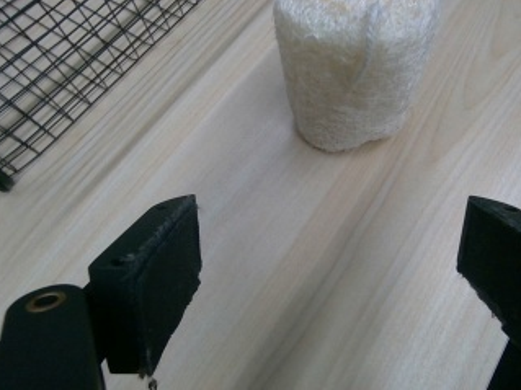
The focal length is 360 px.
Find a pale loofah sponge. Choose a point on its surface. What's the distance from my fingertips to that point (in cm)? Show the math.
Where the fingertips would meet: at (329, 217), depth ≈ 11.4 cm
Pale loofah sponge: at (353, 41), depth ≈ 11.6 cm
Forward = object depth − fingertip depth = 11.6 − 11.4 = 0.2 cm
Right of the fingertips ≈ 0.8 cm
Down from the fingertips ≈ -5.8 cm
Straight-line distance = √(forward² + right² + down²) = √(0.2² + 0.8² + (-5.8)²) = 5.9 cm
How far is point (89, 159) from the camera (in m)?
0.192
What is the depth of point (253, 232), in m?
0.178
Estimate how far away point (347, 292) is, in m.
0.167
